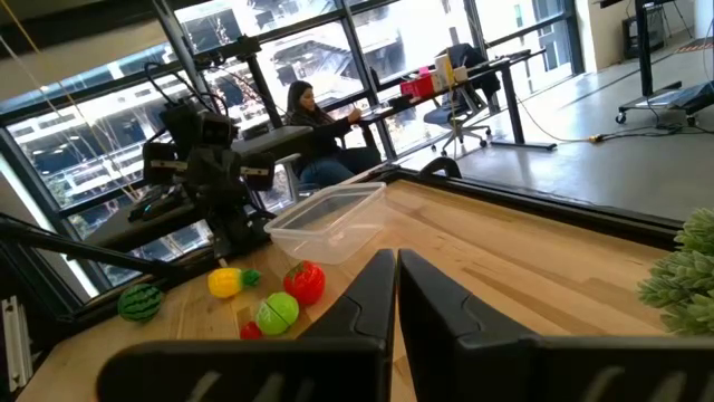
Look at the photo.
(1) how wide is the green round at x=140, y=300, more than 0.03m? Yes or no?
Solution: Yes
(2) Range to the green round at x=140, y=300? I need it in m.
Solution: 0.587m
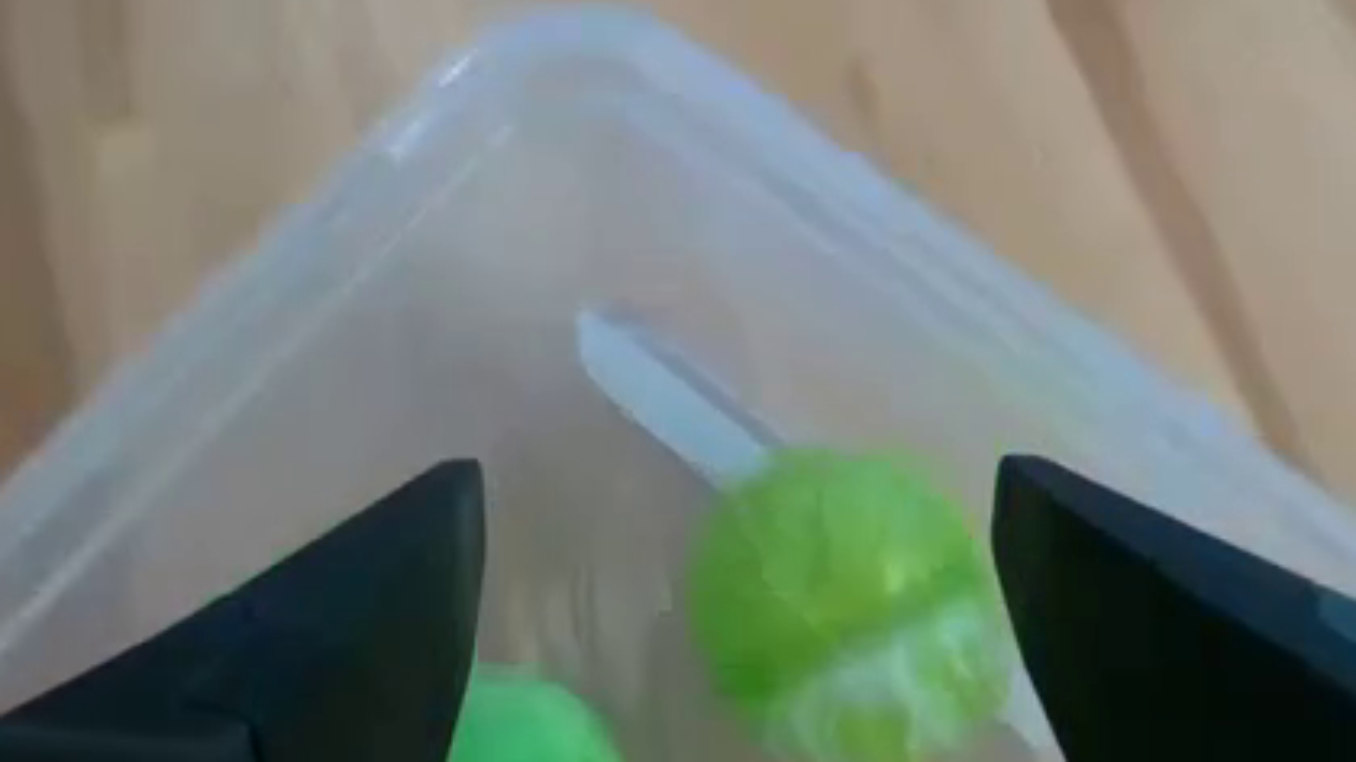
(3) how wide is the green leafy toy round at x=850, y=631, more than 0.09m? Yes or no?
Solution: No
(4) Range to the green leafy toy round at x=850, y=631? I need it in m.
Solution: 0.156m
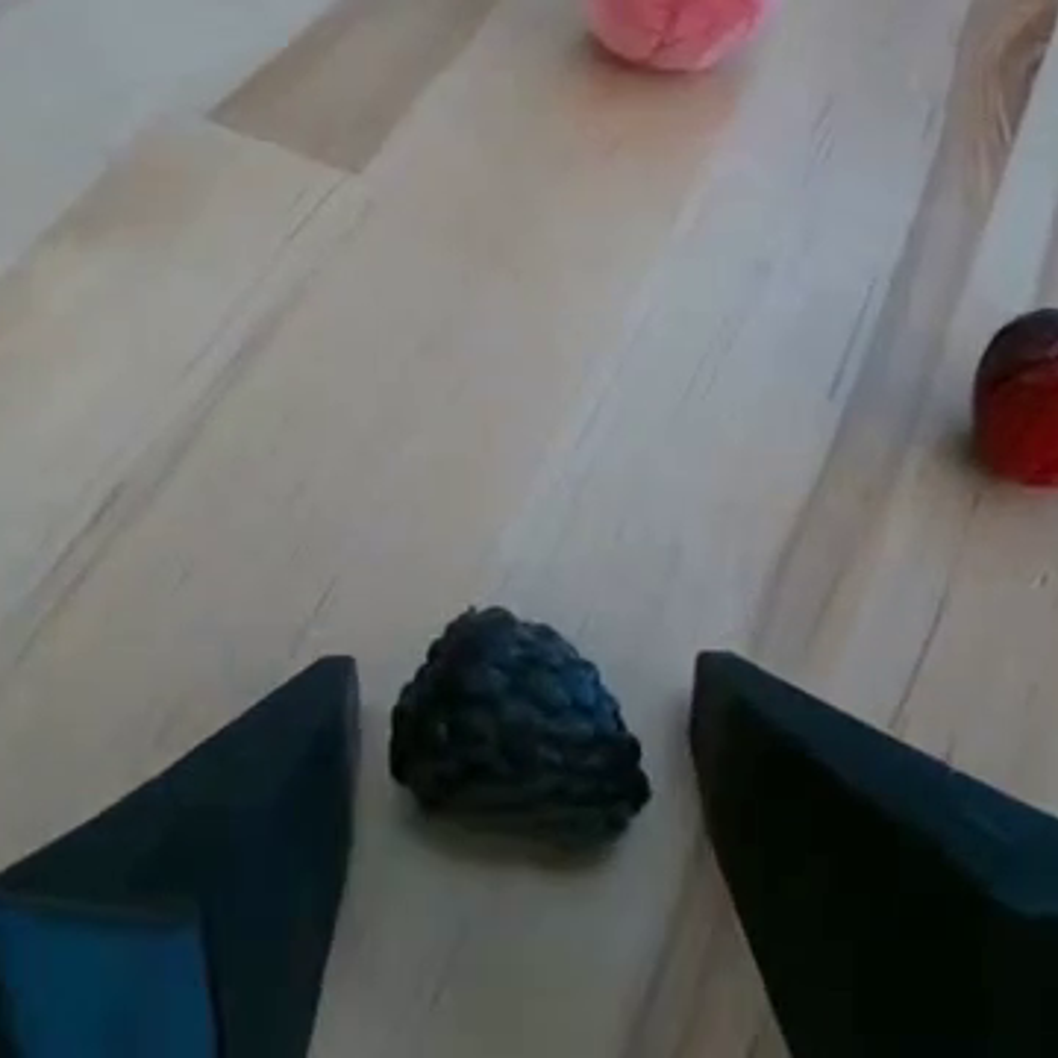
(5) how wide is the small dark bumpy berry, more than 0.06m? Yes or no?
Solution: No
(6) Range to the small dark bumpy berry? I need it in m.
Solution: 0.096m
